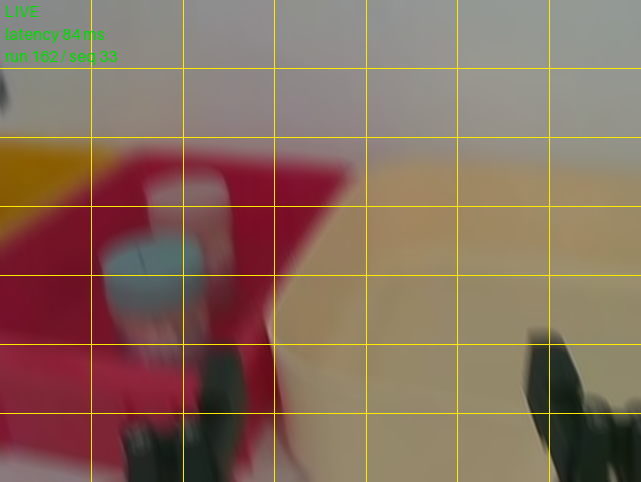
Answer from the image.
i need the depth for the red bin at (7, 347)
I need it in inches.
about 12.3 in
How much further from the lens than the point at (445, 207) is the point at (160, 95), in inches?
about 4.2 in
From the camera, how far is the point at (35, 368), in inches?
about 11.8 in
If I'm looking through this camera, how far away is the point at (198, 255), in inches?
about 14.3 in
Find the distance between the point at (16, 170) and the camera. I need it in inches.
about 21.7 in
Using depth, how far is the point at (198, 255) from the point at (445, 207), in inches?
about 7.8 in
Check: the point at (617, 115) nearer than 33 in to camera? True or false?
true
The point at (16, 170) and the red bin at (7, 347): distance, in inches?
about 11.1 in
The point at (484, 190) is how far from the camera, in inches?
about 18.7 in
